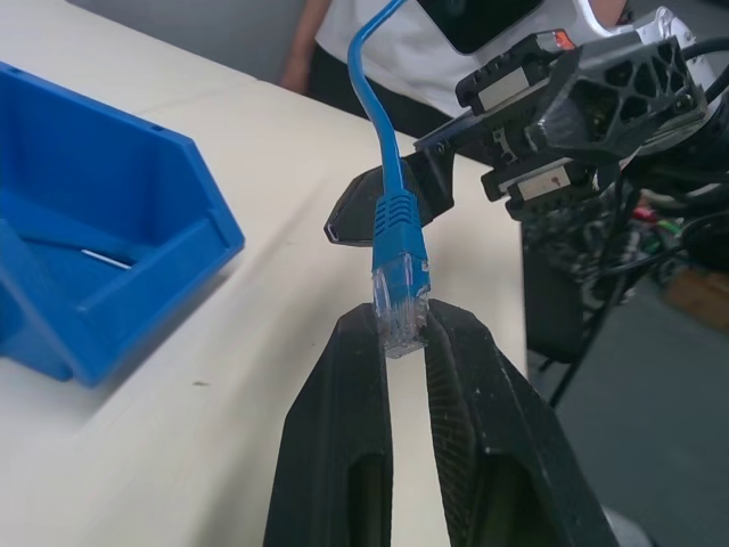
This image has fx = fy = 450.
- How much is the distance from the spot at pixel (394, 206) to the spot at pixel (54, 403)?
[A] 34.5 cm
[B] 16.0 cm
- B
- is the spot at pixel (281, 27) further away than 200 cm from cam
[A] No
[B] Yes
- A
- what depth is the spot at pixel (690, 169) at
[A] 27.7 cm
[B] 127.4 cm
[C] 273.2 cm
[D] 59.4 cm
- A
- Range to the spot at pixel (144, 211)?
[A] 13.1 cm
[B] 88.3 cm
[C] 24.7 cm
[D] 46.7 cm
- C
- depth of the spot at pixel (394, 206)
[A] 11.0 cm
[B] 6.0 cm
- A
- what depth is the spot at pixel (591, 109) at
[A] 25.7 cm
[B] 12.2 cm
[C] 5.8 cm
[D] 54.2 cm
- B
